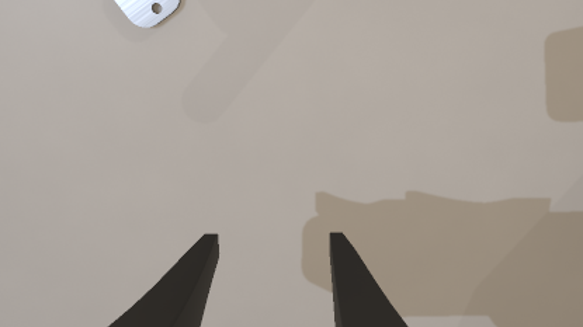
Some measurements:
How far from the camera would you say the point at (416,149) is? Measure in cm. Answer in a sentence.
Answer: Looking through the camera, the point at (416,149) is about 19.3 cm away.
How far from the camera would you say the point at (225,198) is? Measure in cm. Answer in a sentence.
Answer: Looking through the camera, the point at (225,198) is about 20.2 cm away.
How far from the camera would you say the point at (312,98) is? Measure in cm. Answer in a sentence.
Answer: Looking through the camera, the point at (312,98) is about 18.6 cm away.
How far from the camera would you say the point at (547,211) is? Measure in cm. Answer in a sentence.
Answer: Looking through the camera, the point at (547,211) is about 20.1 cm away.
